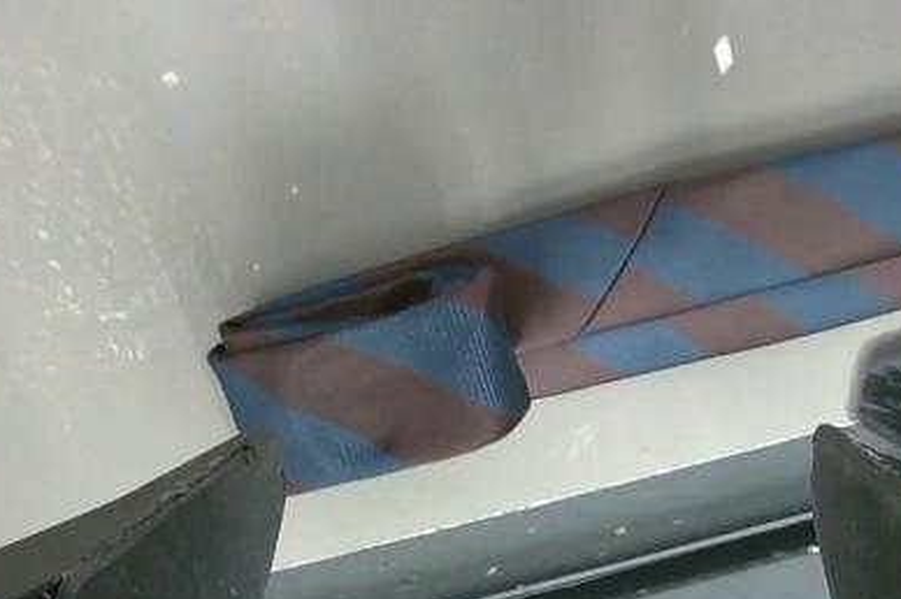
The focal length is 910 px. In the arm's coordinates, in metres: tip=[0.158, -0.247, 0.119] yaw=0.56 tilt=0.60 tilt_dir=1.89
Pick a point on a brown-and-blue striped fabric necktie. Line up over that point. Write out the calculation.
Brown-and-blue striped fabric necktie: pixel (402, 365)
Where the gripper would land: (500, 338)
Gap right in the picture ≈ -0.023 m
Gap up in the picture ≈ -0.006 m
Picture right, in the arm's axes = (cos(yaw), sin(yaw)) = (cos(0.56), sin(0.56)) = (0.847, 0.531)
Picture up, in the arm's axes = (-sin(yaw), cos(yaw)) = (-0.531, 0.847)
Move = gap right * picture right + gap up * picture up = -0.023 * (0.847, 0.531) + (-0.006) * (-0.531, 0.847) = (-0.016, -0.017) m
Target = tip + move = (0.158, -0.247) + (-0.016, -0.017) = (0.142, -0.264) m
Length of the move = sqrt((-0.016)^2 + (-0.017)^2) = 0.023 m
Already lined up (within 0.02 m)? 0.023 >= 0.02, so no
